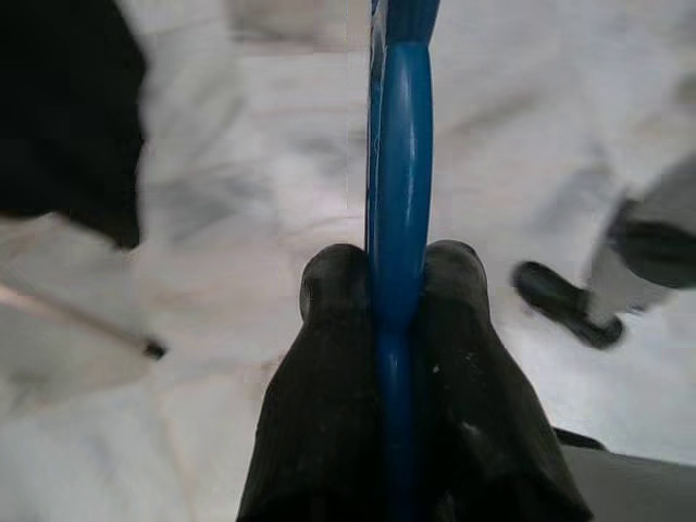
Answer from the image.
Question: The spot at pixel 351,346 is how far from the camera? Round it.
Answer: 0.06 m

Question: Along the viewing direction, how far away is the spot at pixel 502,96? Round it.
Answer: 0.79 m

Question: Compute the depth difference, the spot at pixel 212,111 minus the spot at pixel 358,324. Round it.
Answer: 0.74 m

